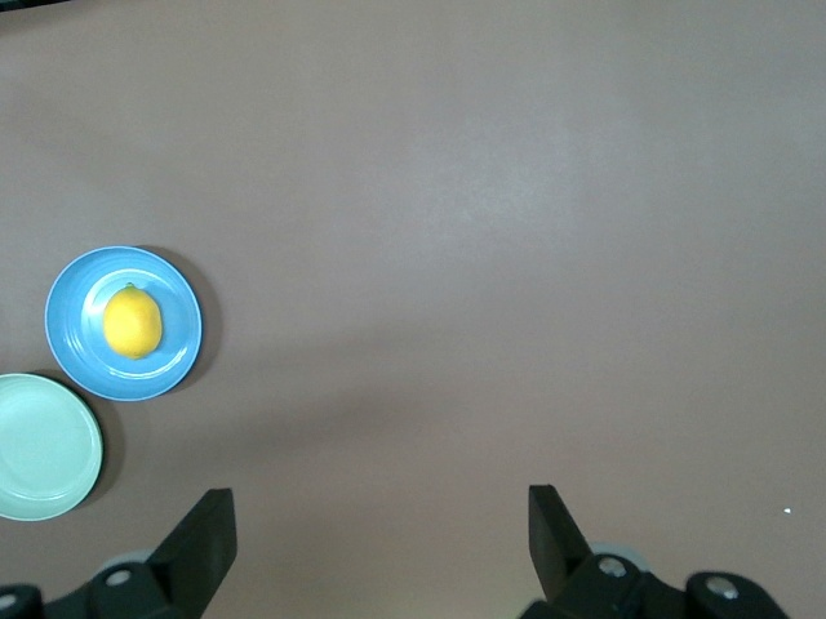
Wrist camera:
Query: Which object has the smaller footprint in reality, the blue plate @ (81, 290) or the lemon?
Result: the lemon
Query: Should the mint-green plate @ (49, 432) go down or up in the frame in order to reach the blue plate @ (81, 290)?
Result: up
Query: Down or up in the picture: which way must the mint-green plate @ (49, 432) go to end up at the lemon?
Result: up
